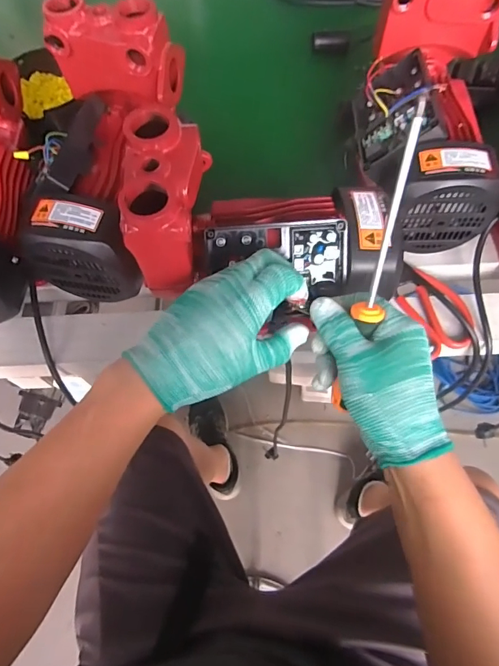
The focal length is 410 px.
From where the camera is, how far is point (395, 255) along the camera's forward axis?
14.92 inches

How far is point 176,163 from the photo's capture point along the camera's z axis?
12.47 inches

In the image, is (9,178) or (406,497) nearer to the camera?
(406,497)

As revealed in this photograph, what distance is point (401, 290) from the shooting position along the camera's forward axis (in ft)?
1.583

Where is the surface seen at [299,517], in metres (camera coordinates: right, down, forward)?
(0.128, 0.474, 1.056)

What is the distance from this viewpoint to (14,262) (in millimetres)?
439

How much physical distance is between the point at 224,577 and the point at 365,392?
0.368 metres

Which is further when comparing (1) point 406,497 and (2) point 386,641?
(2) point 386,641

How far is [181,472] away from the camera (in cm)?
60.8

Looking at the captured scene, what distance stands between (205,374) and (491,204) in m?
0.347

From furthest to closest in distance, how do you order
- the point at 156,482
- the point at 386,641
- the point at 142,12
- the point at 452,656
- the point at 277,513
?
1. the point at 277,513
2. the point at 156,482
3. the point at 386,641
4. the point at 142,12
5. the point at 452,656

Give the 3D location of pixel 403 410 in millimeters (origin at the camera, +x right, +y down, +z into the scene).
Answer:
(110, 56, 295)

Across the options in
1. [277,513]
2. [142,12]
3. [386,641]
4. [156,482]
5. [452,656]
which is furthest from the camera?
[277,513]

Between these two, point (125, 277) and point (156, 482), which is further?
point (156, 482)

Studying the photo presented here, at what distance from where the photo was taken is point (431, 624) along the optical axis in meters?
0.296

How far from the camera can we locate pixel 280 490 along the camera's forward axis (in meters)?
1.092

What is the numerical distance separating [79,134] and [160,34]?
0.126 m

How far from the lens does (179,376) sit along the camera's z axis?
308 mm

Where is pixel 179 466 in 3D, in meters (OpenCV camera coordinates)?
(-0.104, 0.198, 0.609)

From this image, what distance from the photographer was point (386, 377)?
0.994ft

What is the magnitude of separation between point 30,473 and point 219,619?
0.319 metres

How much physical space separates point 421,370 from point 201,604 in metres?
0.390

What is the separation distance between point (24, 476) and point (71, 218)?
0.231 m
